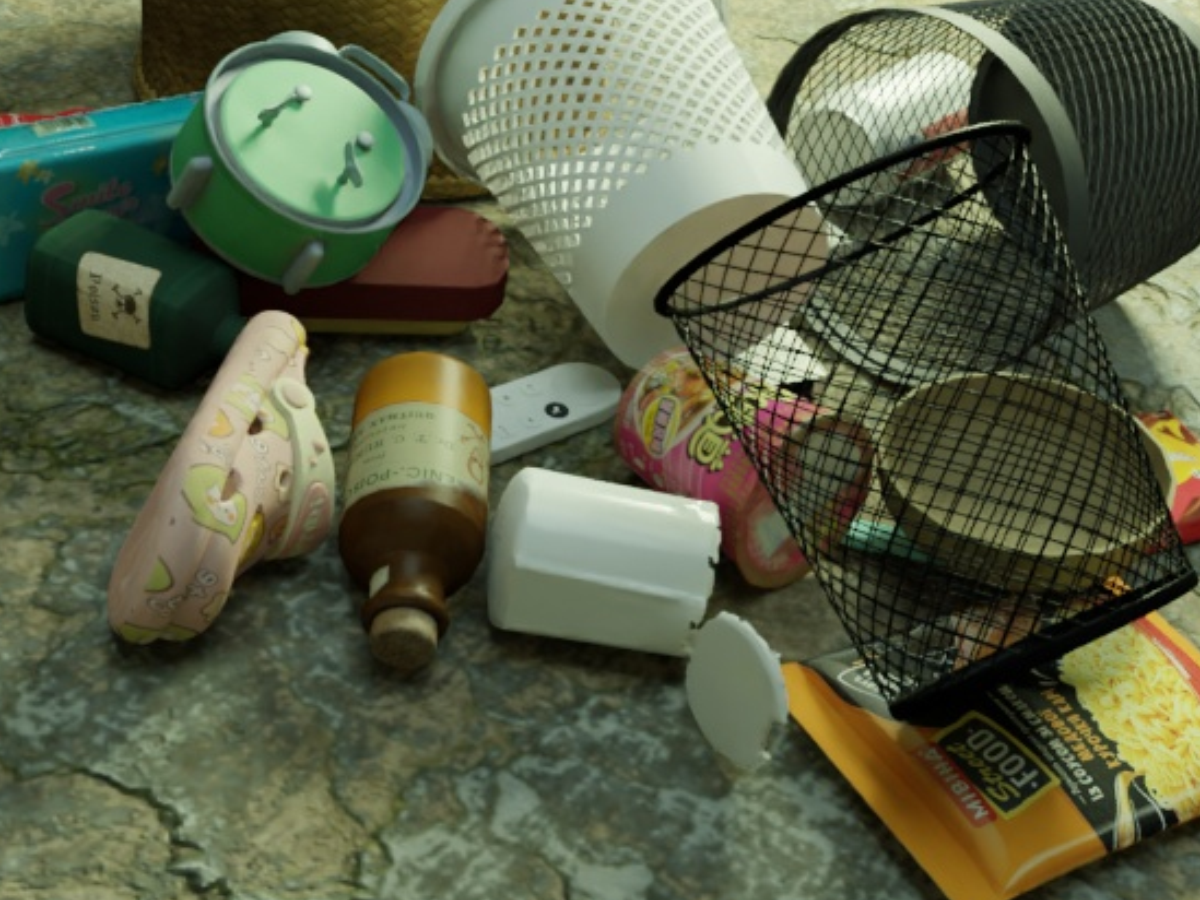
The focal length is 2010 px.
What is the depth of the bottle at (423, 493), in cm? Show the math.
Endpoints: (431, 351), (401, 675)
Real span ≈ 15.3 cm
Apparent span = √((431 − 401)² + (675 − 351)²) = 325 px
Distance from the camera = focal length × real span / apparent span = 2010 × 15.3 / 325 = 94.6 cm
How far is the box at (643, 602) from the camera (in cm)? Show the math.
Endpoints: (490, 520), (786, 690)
Real span ≈ 15.5 cm
Apparent span = √((786 − 490)² + (690 − 520)²) = 341 px
Distance from the camera = focal length × real span / apparent span = 2010 × 15.5 / 341 = 91.4 cm
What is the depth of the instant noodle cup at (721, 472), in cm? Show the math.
Endpoints: (624, 388), (808, 568)
Real span ≈ 13.0 cm
Apparent span = √((808 − 624)² + (568 − 388)²) = 257 px
Distance from the camera = focal length × real span / apparent span = 2010 × 13.0 / 257 = 101.7 cm
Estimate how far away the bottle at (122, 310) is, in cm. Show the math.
Endpoints: (30, 252), (234, 341)
Real span ≈ 11.5 cm
Apparent span = √((234 − 30)² + (341 − 252)²) = 223 px
Distance from the camera = focal length × real span / apparent span = 2010 × 11.5 / 223 = 103.7 cm
